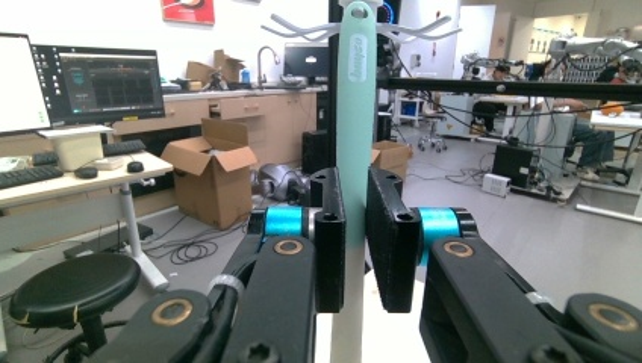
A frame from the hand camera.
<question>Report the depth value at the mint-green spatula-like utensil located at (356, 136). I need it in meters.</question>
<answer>About 0.10 meters</answer>
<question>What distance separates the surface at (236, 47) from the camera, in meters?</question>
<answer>About 3.10 meters</answer>
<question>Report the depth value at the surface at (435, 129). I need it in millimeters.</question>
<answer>About 5056 millimeters</answer>
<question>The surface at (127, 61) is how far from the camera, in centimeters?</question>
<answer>About 151 centimeters</answer>
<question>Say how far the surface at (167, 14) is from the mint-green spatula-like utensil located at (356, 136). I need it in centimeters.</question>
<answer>About 311 centimeters</answer>
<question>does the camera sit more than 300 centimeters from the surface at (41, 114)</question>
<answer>No</answer>
